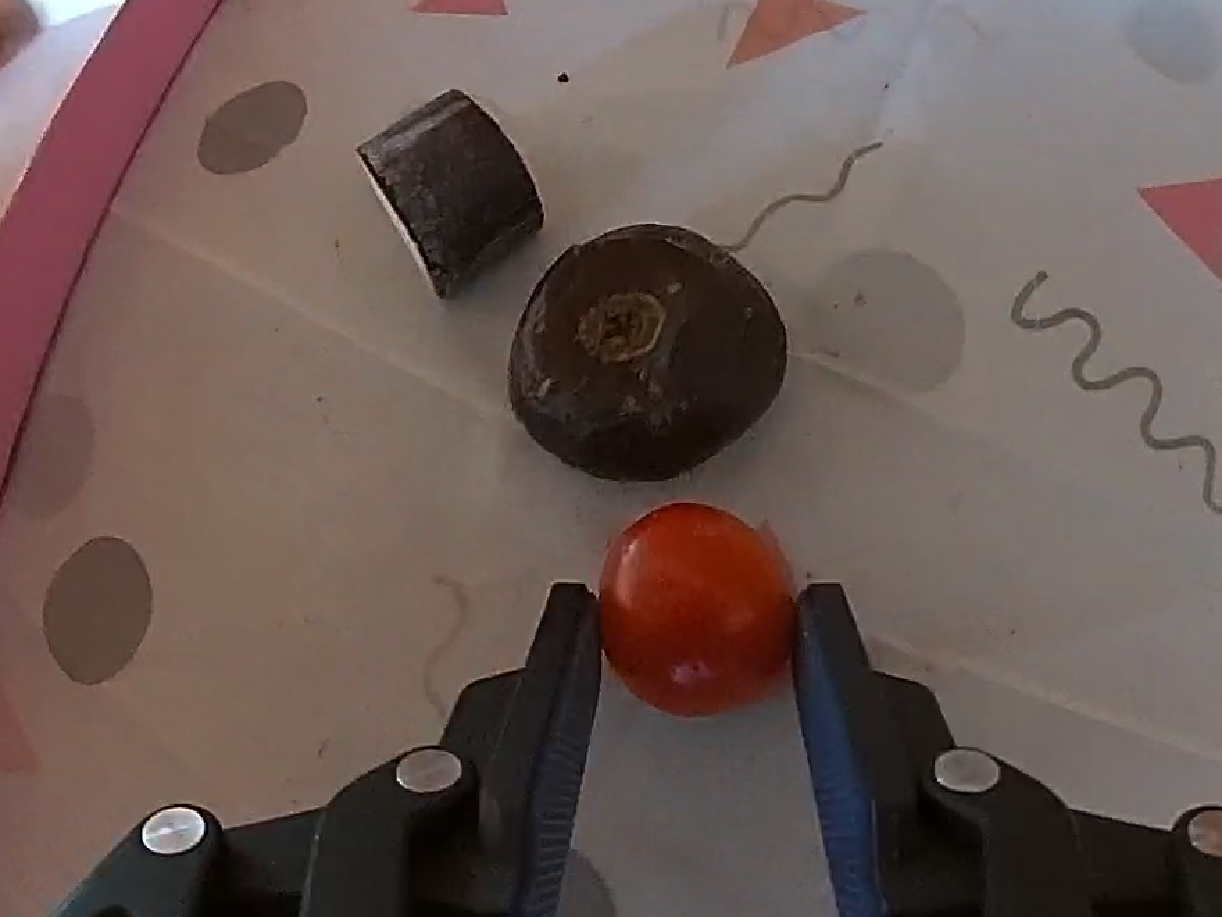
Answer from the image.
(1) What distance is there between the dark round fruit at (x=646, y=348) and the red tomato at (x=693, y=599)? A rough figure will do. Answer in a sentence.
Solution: As the crow flies, the dark round fruit at (x=646, y=348) to the red tomato at (x=693, y=599) is 4 centimeters.
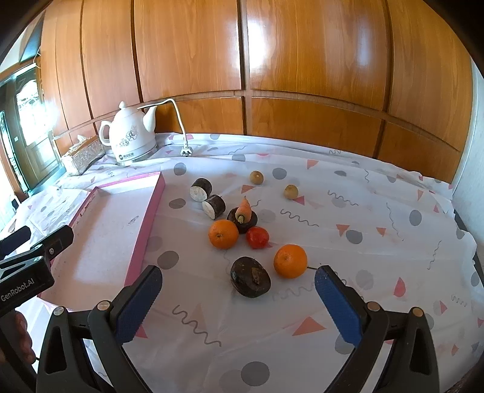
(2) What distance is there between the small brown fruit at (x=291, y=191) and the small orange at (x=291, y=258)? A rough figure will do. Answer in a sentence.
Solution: As the crow flies, the small brown fruit at (x=291, y=191) to the small orange at (x=291, y=258) is 15 centimeters.
